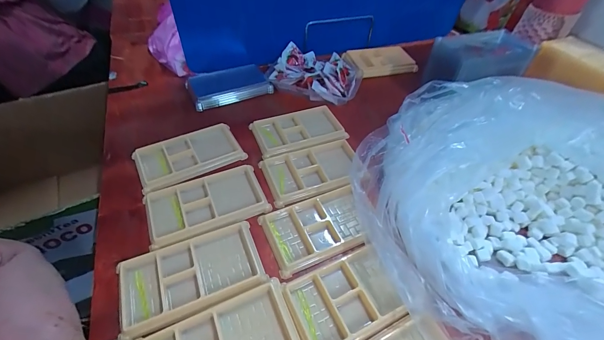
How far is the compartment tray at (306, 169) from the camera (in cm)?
39.9
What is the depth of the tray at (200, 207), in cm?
35.0
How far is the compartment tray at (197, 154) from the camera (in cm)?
40.0
